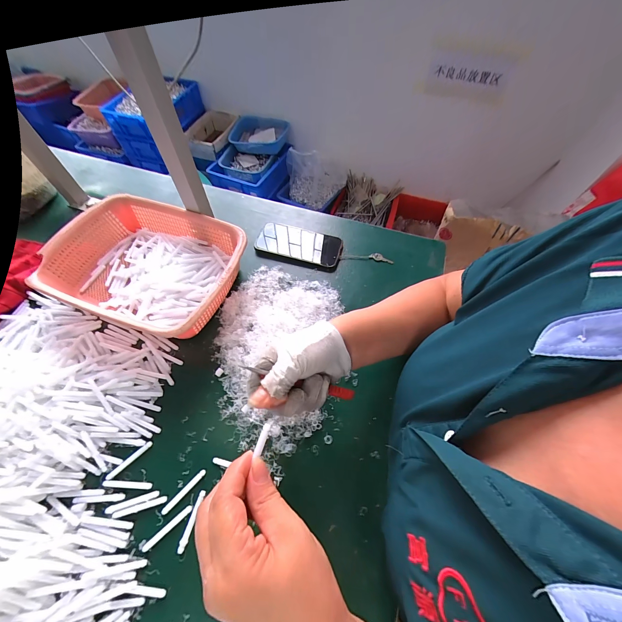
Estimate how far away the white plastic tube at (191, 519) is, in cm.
31.5
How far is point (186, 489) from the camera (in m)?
0.325
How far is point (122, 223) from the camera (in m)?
0.411
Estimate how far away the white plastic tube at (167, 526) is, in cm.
31.1
